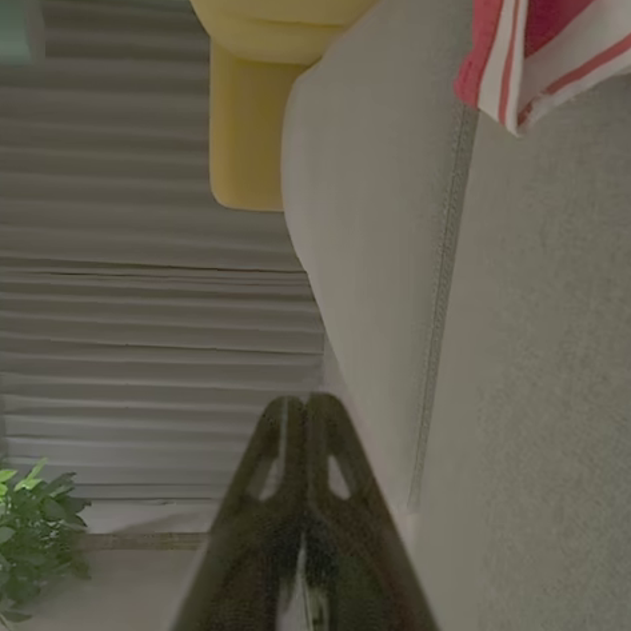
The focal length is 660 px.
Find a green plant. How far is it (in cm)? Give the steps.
Location: (15, 538)
Endpoints: (20, 622), (23, 471)
Span in the image = sqrt((23 - 20)^2 + (622 - 471)^2) = 151 px
Actual span ≈ 76.5 cm
Depth = focal length * actual span / span in the image = 660 * 76.5 / 151 = 334.4 cm
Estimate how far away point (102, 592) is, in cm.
348.2
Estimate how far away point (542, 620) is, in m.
0.247
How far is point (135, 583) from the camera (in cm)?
355.2
